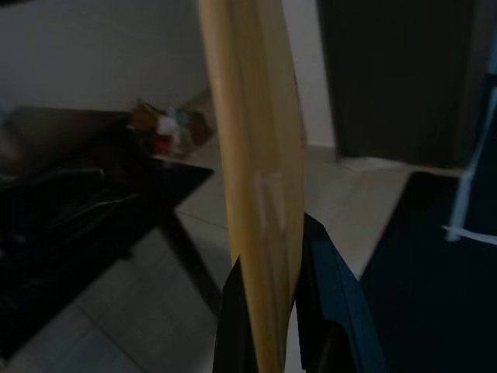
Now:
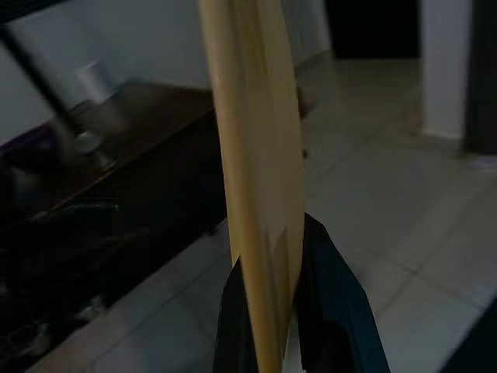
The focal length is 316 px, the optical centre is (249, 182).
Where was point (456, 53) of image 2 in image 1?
[319, 80]
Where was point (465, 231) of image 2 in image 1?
[342, 217]
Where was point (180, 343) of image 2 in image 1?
[105, 364]
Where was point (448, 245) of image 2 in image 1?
[331, 230]
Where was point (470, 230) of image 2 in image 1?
[345, 215]
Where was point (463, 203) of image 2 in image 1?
[339, 196]
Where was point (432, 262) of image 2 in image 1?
hidden
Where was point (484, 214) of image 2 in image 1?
[354, 201]
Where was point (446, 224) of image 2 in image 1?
[328, 214]
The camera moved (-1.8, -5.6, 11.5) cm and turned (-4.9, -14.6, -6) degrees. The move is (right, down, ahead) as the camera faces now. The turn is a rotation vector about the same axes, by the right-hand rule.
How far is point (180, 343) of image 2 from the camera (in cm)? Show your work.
In image 1: (105, 364)
Lens distortion: small
With the camera's turn undone = (105, 364) rotated by (4.9, 14.6, 6) degrees = (183, 307)
Shift in y = 307 − 343 = -36 px
Pixels from centre = 307 − 182 = 125 px
Depth = (focal length × move down − pixels from centre × move ahead) / shift = (316 × (-5.6) − 125 × 11.5) / (-36) = (-1769.6 − 1437.5) / (-36) = -3207.1 / (-36) = 89.1 cm
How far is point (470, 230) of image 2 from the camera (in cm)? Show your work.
In image 1: (345, 215)
Lens distortion: small
With the camera's turn undone = (345, 215) rotated by (4.9, 14.6, 6) degrees = (438, 206)
Shift in x = 438 − 470 = -32 px
Pixels from centre = 438 − 249 = 189 px
Depth = (focal length × move right − pixels from centre × move ahead) / shift = (316 × (-1.8) − 189 × 11.5) / (-32) = (-568.8 − 2173.5) / (-32) = -2742.3 / (-32) = 85.7 cm
